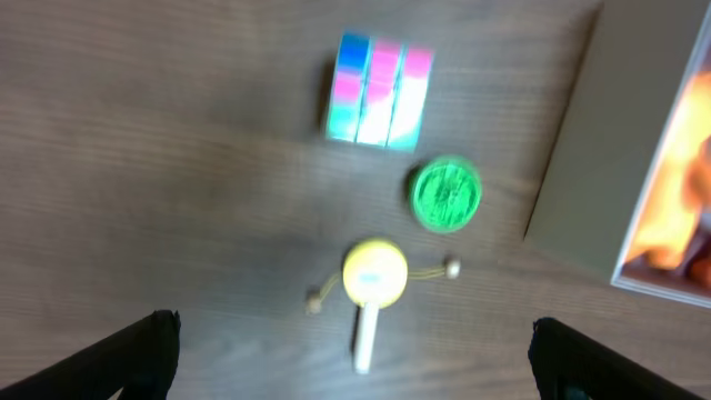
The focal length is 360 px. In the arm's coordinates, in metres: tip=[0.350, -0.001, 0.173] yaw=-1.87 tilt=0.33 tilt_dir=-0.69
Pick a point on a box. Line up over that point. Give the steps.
Box: pixel (620, 221)
Spot straight below the gripper: (325, 208)
Gap right in the picture ≈ 0.172 m
Gap up in the picture ≈ 0.005 m, after correcting for the viewing angle (in raw pixels, the point is below the landing spot)
Picture right, in the arm's axes = (cos(yaw), sin(yaw)) = (cos(-1.87), sin(-1.87)) = (-0.295, -0.956)
Picture up, in the arm's axes = (-sin(yaw), cos(yaw)) = (0.956, -0.295)
Move = gap right × picture right + gap up × picture up = 0.172 × (-0.295, -0.956) + 0.005 × (0.956, -0.295) = (-0.046, -0.166) m
Target = tip + move = (0.350, -0.001) + (-0.046, -0.166) = (0.304, -0.167) m
Distance to move = √((-0.046)² + (-0.166)²) = 0.172 m
Lined up before moving (within 0.02 m)? 0.172 ≥ 0.02, so no
